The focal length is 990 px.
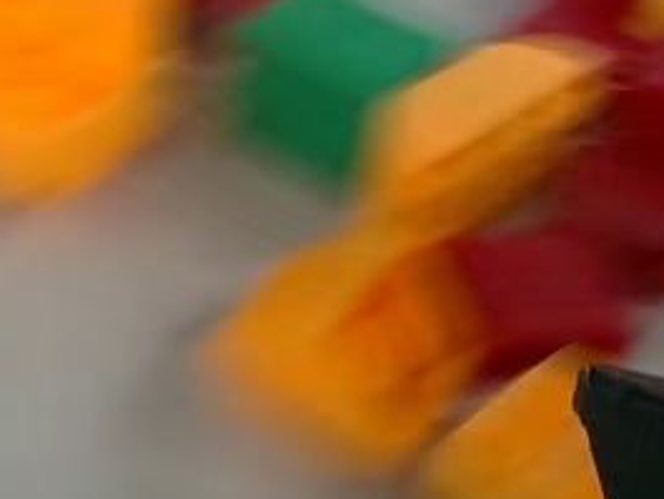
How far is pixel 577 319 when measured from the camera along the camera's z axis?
182mm

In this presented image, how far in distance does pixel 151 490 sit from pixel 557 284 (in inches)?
3.28

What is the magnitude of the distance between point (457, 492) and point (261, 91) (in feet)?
0.34

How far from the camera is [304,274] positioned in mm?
187

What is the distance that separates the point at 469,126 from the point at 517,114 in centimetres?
1.3

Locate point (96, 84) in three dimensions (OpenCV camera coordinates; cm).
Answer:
(-4.9, -3.5, 20.6)

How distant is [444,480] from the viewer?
16.0 cm

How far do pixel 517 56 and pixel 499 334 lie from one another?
74 millimetres

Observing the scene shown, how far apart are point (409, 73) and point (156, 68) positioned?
5.4 centimetres

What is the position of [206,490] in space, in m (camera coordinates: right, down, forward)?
(-0.020, 0.039, 0.157)

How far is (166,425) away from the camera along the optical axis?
0.541 feet

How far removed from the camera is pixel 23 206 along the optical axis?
196mm

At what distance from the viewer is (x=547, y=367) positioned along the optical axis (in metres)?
0.18

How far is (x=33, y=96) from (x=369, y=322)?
0.08 meters

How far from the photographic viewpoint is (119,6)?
0.21 m

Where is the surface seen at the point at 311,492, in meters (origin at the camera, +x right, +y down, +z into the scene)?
(-0.003, 0.040, 0.162)

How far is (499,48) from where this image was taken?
22.4cm

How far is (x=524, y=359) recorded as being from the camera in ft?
0.59
